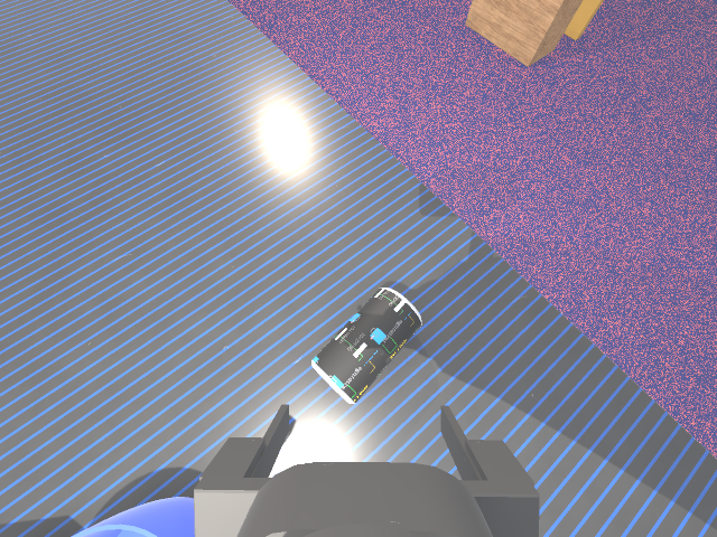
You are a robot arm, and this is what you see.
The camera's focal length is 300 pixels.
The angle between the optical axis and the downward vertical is 22 deg.
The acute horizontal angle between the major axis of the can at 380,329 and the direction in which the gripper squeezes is 48 deg.
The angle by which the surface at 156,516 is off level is 89 deg.
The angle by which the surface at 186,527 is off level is 88 deg.
